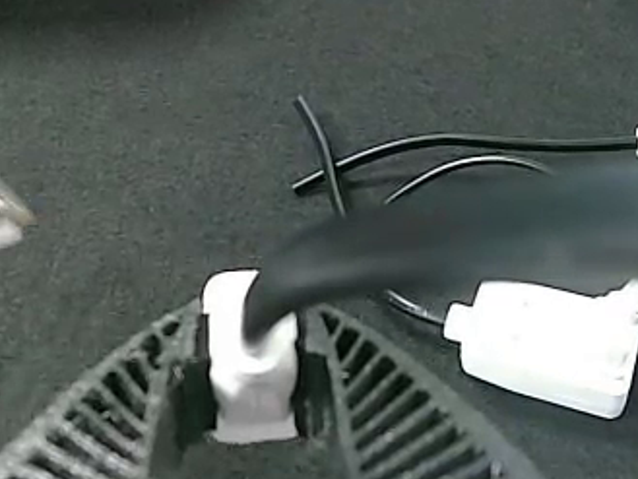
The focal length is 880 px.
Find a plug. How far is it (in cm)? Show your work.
Pixel: (243, 369)
Edge pixels: (208, 360), (297, 353)
Size in the image = sqrt((297 - 208)^2 + (360 - 353)^2) = 89 px
Real size: about 1.2 cm
Distance = focal length * real size / size in the image = 880 * 1.2 / 89 = 11.9 cm
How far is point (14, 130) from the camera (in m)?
0.393
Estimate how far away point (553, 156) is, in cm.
31.6
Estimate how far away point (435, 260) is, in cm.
6.8
